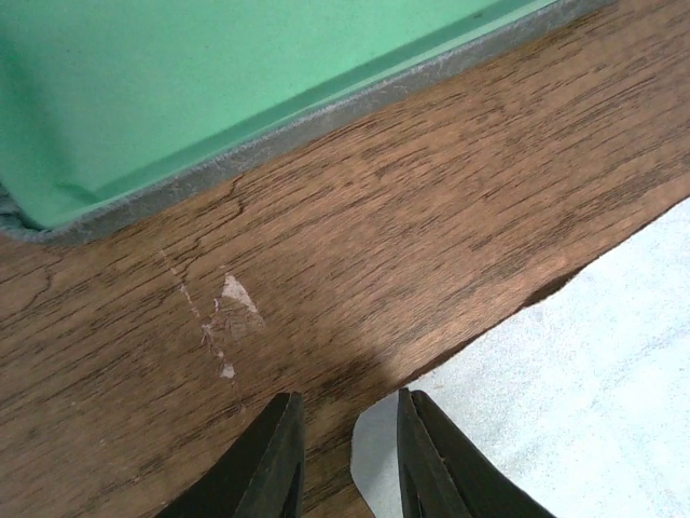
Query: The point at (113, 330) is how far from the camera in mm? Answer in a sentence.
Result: The depth of the point at (113, 330) is 94 mm.
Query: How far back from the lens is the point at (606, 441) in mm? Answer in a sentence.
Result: The z-distance from the camera to the point at (606, 441) is 108 mm.
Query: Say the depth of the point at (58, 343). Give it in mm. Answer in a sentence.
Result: The camera is separated from the point at (58, 343) by 93 mm.
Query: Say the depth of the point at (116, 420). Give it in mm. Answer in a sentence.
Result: The photo places the point at (116, 420) at a depth of 93 mm.
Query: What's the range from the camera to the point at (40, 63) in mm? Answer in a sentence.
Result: The distance between the camera and the point at (40, 63) comes out to 92 mm.
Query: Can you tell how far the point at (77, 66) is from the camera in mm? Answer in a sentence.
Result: As far as I can tell, the point at (77, 66) is 94 mm from the camera.
